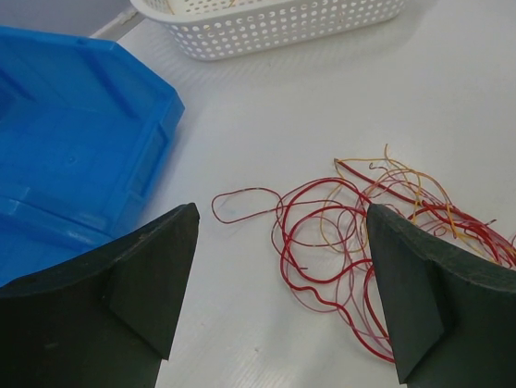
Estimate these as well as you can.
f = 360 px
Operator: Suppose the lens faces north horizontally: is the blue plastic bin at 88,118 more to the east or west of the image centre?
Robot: West.
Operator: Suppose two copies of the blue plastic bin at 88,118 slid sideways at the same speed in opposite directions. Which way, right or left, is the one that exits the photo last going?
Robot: Right.
